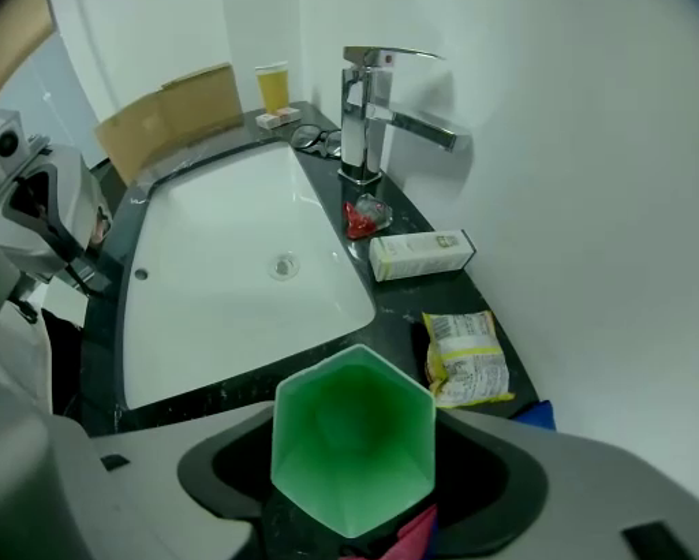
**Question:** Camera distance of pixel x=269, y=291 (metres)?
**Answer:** 0.217 m, roughly.

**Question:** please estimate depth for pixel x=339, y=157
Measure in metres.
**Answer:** Somewhere near 0.329 m.

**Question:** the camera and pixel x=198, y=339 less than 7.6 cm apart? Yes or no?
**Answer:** no

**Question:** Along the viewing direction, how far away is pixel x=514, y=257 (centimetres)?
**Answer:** Depth: 18.0 cm.

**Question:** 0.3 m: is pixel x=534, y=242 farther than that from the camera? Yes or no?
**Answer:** no

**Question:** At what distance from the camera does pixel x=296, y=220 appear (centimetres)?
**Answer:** Pixel x=296, y=220 sits about 26.7 cm away.

